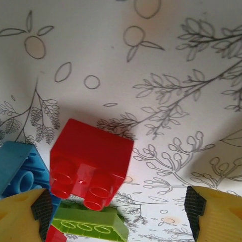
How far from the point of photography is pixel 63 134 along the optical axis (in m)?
0.081

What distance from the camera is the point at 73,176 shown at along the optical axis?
0.254ft

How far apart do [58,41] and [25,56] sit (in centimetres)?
1.6

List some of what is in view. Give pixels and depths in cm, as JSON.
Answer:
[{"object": "red lego", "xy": [90, 162], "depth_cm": 7.7}]

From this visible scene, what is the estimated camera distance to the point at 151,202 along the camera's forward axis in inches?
4.94

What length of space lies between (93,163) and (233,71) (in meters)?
0.057

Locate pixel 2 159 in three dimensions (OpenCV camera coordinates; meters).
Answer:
(-0.064, 0.020, 0.103)

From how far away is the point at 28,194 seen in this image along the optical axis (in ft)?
0.264

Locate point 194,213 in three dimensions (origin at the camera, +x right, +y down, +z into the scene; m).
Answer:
(0.032, 0.040, 0.085)

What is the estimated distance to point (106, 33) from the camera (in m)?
0.058

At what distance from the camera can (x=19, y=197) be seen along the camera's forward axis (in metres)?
0.078

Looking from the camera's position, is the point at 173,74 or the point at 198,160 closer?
the point at 173,74

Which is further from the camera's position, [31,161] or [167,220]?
[167,220]

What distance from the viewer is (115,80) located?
0.225 ft

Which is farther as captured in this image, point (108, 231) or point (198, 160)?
point (108, 231)

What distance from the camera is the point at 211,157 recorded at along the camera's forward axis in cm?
8.5

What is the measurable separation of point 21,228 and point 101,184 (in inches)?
1.21
